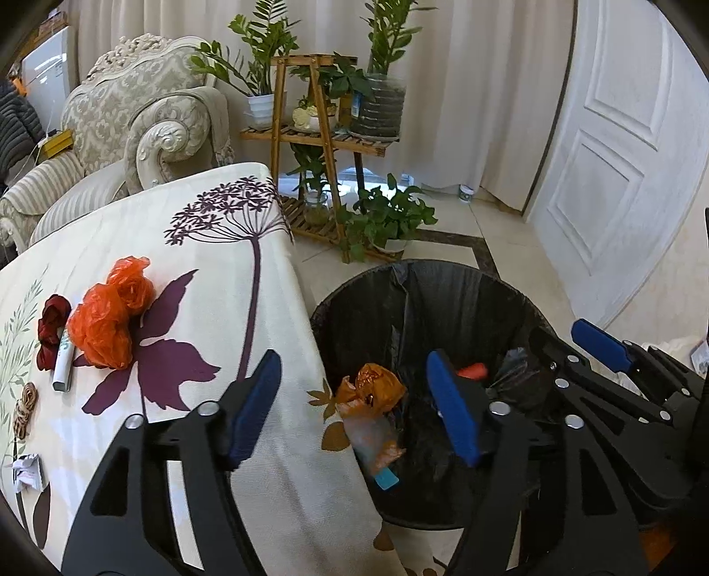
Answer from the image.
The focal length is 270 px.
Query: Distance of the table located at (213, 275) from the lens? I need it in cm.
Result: 17.3
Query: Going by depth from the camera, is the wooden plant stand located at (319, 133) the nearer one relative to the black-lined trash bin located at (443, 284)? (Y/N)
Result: N
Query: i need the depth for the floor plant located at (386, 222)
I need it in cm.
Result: 92.8
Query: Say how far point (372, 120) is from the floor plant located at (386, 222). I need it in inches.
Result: 13.9
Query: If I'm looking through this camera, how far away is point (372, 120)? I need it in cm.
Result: 72.5
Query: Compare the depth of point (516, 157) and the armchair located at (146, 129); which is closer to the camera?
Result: armchair located at (146, 129)
